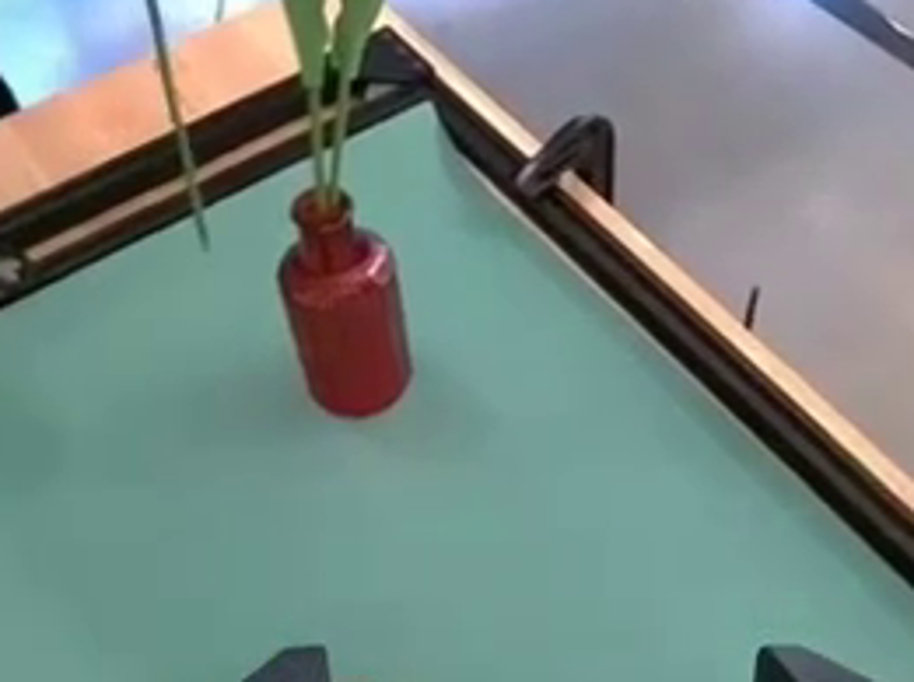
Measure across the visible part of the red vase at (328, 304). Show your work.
True size ≈ 5.6 cm
Edge pixels: (287, 311), (398, 294)
Apparent size = √((398 − 287)² + (311 − 294)²) = 112 px
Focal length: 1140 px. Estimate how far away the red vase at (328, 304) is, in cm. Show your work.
Depth = focal length × true size / apparent size = 1140 × 5.6 / 112 = 57.0 cm
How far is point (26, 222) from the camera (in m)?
0.709
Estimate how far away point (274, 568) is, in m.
0.573
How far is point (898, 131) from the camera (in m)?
1.999
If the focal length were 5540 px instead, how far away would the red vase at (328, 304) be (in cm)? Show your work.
Depth = focal length × true size / apparent size = 5540 × 5.6 / 112 = 277.0 cm
